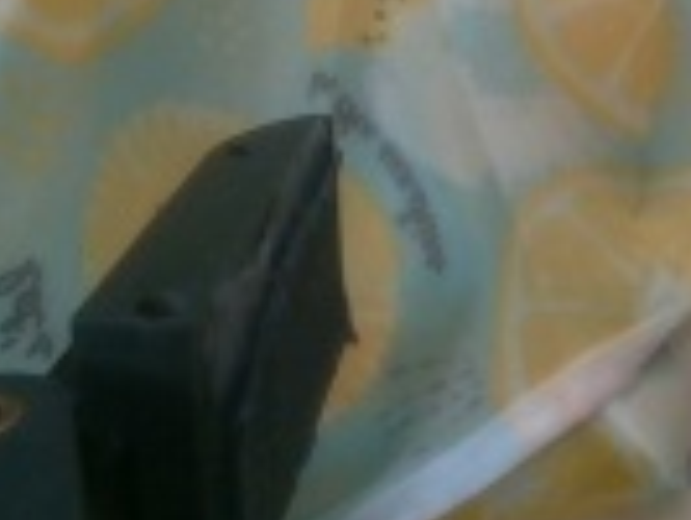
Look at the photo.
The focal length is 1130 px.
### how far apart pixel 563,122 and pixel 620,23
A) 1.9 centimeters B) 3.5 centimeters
A)

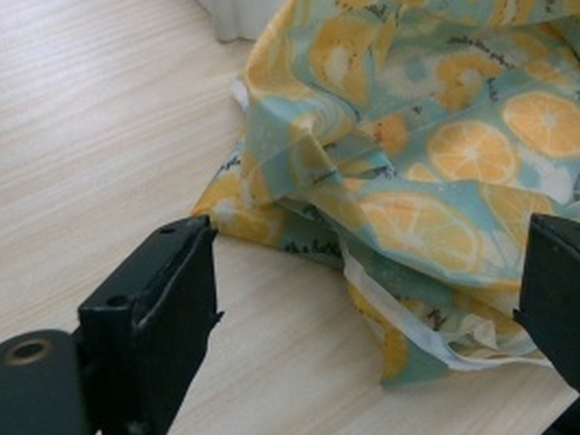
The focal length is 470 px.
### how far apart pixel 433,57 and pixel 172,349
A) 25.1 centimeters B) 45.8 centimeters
A)

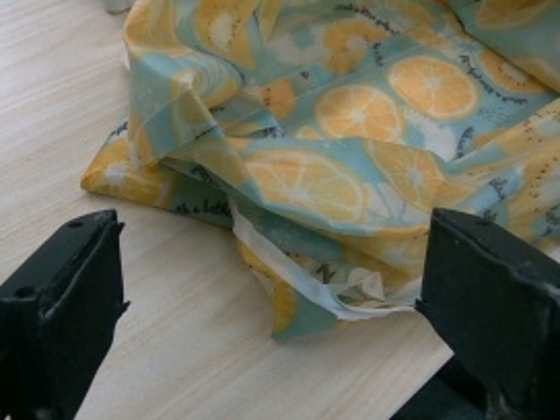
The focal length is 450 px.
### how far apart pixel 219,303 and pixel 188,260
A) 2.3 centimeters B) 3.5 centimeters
A)

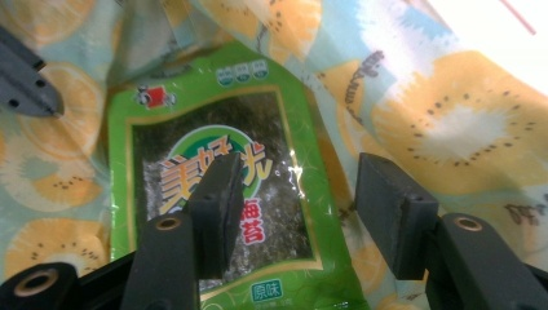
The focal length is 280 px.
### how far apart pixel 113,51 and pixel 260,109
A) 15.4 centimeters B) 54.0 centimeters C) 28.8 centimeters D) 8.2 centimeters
D)

